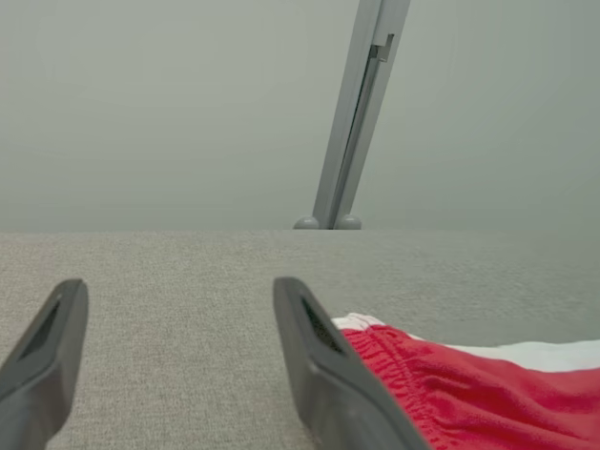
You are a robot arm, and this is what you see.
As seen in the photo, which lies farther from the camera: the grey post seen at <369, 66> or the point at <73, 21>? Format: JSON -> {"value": "grey post seen at <369, 66>"}
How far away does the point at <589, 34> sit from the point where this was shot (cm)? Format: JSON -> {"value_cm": 75.8}
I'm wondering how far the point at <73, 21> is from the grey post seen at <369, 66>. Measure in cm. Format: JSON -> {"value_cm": 38.7}
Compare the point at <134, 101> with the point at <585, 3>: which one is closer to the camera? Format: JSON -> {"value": "point at <134, 101>"}
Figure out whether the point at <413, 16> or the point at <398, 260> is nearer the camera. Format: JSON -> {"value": "point at <398, 260>"}
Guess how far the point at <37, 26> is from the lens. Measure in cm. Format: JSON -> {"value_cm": 50.9}
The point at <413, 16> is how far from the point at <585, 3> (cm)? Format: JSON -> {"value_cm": 24.4}
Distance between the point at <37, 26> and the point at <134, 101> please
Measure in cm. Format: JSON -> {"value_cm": 14.2}
